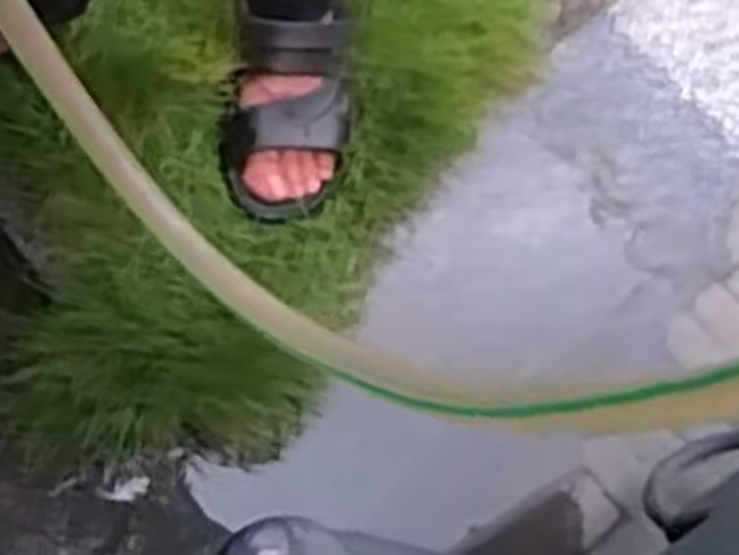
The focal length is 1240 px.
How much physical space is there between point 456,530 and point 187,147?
367 millimetres

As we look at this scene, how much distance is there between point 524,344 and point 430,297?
8.4 centimetres

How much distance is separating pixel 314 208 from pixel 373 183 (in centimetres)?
5.8

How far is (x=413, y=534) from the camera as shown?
1.03m

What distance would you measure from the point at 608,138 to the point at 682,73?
107 mm

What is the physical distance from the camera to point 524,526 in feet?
3.48

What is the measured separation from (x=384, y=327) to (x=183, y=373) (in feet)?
0.70

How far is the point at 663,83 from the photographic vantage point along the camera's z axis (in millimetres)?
1218

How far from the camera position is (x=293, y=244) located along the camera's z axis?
103.2 centimetres

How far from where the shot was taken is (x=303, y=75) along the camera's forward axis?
1.04 m

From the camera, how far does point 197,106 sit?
1.00 meters

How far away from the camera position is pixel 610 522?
1065 mm

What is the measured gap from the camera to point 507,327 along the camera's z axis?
1.11 meters

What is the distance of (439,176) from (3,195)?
380 millimetres

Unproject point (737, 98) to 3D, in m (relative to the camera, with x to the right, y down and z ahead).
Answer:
(0.320, -0.166, 1.238)

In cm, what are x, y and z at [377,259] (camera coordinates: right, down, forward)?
(0.3, -1.6, 106.9)

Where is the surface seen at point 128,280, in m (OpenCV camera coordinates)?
(-0.181, 0.004, 0.934)

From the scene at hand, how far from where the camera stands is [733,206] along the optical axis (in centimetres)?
119.8
